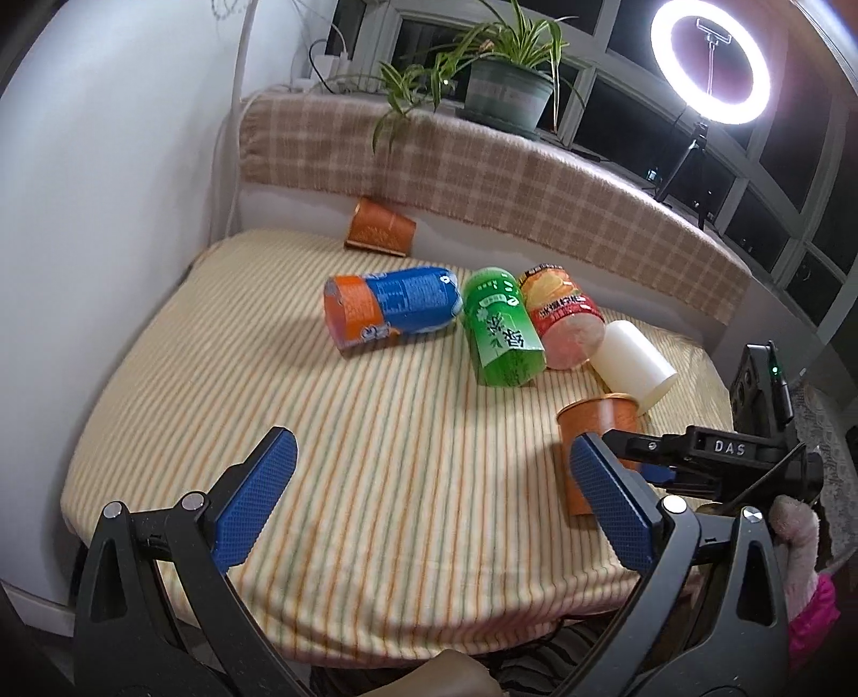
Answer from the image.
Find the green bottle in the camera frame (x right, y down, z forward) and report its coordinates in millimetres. (65, 13, 271)
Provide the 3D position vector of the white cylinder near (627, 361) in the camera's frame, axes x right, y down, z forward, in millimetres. (205, 23, 301)
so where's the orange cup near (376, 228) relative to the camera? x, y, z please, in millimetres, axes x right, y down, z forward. (-68, -139, 397)
